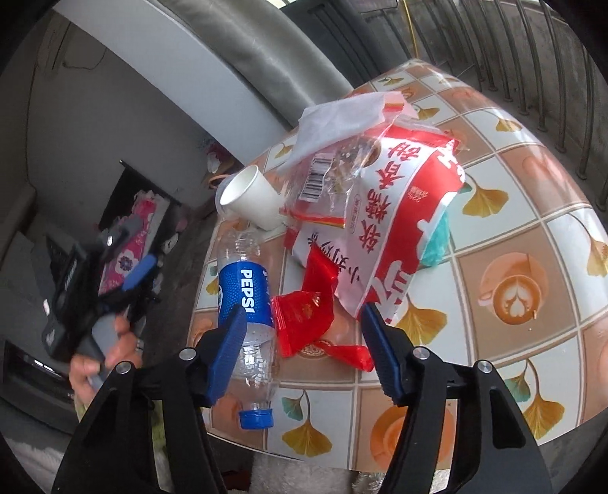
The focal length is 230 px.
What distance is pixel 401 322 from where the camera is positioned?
0.165 m

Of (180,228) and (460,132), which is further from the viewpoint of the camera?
(180,228)

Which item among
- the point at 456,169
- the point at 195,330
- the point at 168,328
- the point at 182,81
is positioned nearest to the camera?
the point at 456,169

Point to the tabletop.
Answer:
[532, 212]

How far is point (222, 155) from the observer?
121.4 cm

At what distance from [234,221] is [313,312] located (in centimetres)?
27.0

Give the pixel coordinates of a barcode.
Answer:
(315, 178)

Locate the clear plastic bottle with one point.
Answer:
(246, 300)

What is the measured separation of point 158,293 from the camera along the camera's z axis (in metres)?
1.847

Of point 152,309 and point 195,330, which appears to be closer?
point 195,330

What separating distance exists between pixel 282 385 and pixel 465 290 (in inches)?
7.07

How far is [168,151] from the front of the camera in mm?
1647

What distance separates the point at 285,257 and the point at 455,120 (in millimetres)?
292

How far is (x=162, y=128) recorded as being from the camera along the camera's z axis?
1450mm

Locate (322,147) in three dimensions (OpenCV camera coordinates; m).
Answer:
(0.017, -0.086, 0.178)

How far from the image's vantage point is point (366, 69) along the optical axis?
0.684 metres

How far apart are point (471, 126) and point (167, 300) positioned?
203.4 centimetres

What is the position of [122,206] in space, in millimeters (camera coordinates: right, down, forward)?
(-2166, -550, 2179)

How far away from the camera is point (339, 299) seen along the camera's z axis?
19.0 cm

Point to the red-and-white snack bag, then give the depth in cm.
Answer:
(399, 227), 13.3 cm

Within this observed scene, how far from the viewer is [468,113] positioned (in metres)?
0.210
